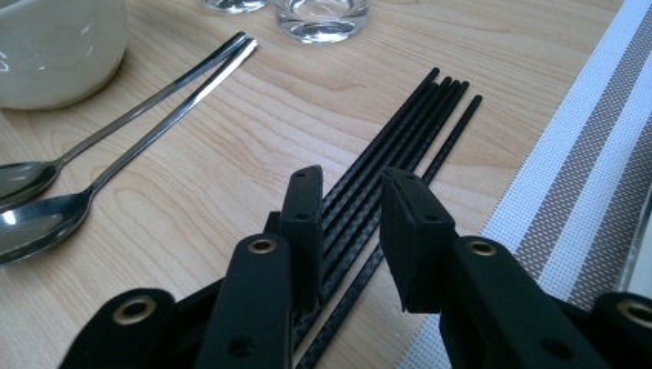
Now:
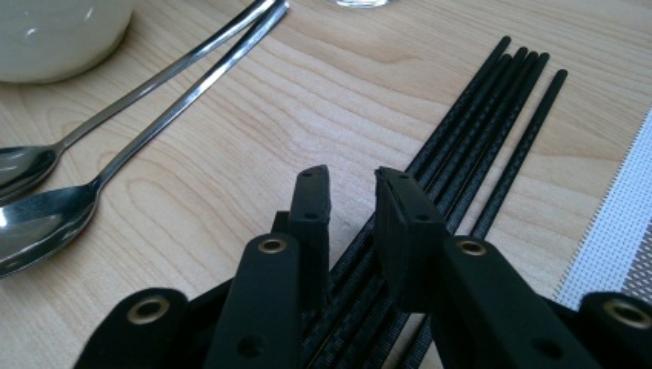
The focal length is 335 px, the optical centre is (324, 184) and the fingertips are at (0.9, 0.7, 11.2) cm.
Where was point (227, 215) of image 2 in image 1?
[196, 216]
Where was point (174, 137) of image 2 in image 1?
[155, 153]
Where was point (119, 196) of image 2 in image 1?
[107, 201]
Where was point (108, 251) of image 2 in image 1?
[96, 245]
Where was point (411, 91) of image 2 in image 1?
[354, 113]
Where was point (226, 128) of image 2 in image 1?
[199, 145]
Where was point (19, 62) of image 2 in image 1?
[29, 92]
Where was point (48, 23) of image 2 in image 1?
[55, 62]
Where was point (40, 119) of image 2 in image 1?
[44, 139]
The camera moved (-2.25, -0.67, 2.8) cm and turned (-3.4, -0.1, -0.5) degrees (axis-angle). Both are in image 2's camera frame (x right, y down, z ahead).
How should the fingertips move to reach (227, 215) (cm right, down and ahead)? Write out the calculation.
In image 1: (196, 216)
Lens distortion: small
With the camera's turn undone = (196, 216) rotated by (3.4, 0.1, 0.5) degrees = (197, 195)
Disparity in x = 197 - 227 = -30 px
Pixels from centre = 197 - 324 = -127 px
Depth = (focal length · move right - pixels from centre · move ahead) / disparity = (335 · (-2.25) - (-127) · 2.8) / (-30) = (-753.75 - (-355.6)) / (-30) = -398.15 / (-30) = 13.3 cm
Right of the camera = (x - centre x) · depth / focal length = (227 - 324) · 13.3 / 335 = -3.9 cm
Down from the camera = (y - centre y) · depth / focal length = (215 - 184) · 13.3 / 335 = 1.2 cm
From the fingertips = (right, down, depth) - fingertips = (-3.9, 1.2, 13.3) - (0.9, 0.7, 11.2) = (-4.8, 0.5, 2.1) cm
Between the fingers? no
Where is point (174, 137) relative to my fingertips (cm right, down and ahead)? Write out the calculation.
In image 1: (155, 153)
Lens distortion: small
With the camera's turn undone = (155, 153) rotated by (3.4, 0.1, 0.5) degrees = (155, 131)
Disparity in x = 155 - 174 = -19 px
Pixels from centre = 155 - 324 = -169 px
Depth = (focal length · move right - pixels from centre · move ahead) / disparity = (335 · (-2.25) - (-169) · 2.8) / (-19) = (-753.75 - (-473.2)) / (-19) = -280.55 / (-19) = 14.8 cm
Right of the camera = (x - centre x) · depth / focal length = (174 - 324) · 14.8 / 335 = -6.6 cm
Down from the camera = (y - centre y) · depth / focal length = (137 - 184) · 14.8 / 335 = -2.1 cm
From the fingertips = (right, down, depth) - fingertips = (-6.6, -2.1, 14.8) - (0.9, 0.7, 11.2) = (-7.5, -2.8, 3.6) cm
Between the fingers? no
